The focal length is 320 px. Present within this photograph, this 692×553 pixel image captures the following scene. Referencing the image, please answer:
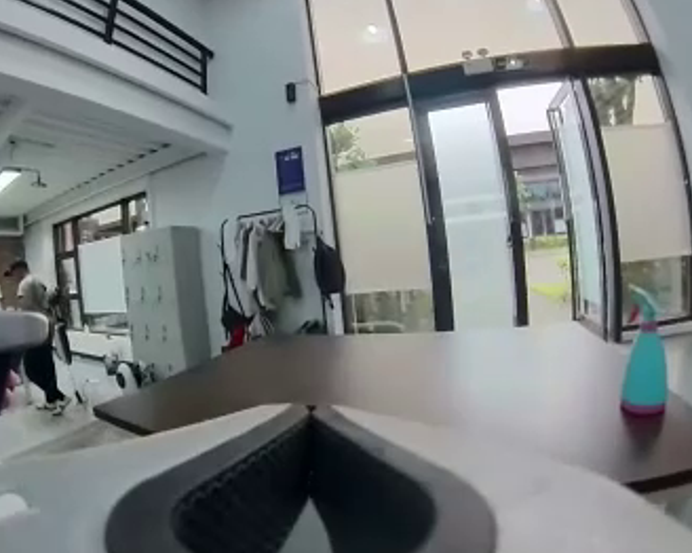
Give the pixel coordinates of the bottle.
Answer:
[648, 357]

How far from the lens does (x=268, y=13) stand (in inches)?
110.26

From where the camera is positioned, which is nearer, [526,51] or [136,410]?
[136,410]

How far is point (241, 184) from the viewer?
3.064 meters

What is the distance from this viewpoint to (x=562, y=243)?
2.898 metres

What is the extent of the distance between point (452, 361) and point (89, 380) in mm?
4554

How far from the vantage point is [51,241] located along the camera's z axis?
167.72 inches

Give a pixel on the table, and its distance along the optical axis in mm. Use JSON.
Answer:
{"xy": [477, 391], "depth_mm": 633}

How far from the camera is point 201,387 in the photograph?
30.07 inches

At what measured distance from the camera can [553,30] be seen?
229.3 cm

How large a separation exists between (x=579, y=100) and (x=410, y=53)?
163.6 cm

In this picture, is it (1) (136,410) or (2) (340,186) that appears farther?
(2) (340,186)

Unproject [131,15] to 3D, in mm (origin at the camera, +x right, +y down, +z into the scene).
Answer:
(-1902, -2357, 1971)

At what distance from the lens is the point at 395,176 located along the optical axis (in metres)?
2.931

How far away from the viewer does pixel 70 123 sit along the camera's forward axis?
2.119 meters

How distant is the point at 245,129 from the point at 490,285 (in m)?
2.839

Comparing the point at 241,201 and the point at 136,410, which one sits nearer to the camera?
the point at 136,410

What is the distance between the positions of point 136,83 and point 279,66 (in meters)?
1.490

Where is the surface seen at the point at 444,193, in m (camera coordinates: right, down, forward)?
(0.905, -0.750, 2.819)
